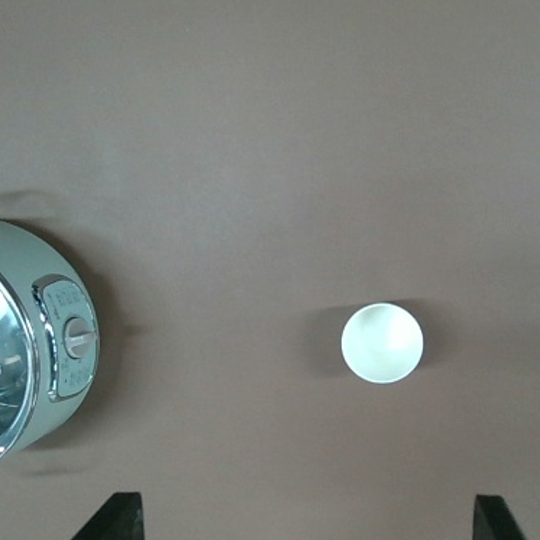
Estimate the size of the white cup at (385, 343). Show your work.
Actual size ≈ 8.3 cm
Edges: (342, 343), (423, 343)
Size in pixels = 423 − 342 = 81 px
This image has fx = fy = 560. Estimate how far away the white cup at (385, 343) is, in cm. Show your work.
Depth = focal length × actual size ÷ size in pixels = 560 × 8.3 ÷ 81 = 57.4 cm
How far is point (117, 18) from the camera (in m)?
0.573
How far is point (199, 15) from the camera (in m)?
0.570
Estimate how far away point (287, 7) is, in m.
0.566
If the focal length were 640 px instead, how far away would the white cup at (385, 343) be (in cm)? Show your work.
Depth = focal length × actual size ÷ size in pixels = 640 × 8.3 ÷ 81 = 65.6 cm
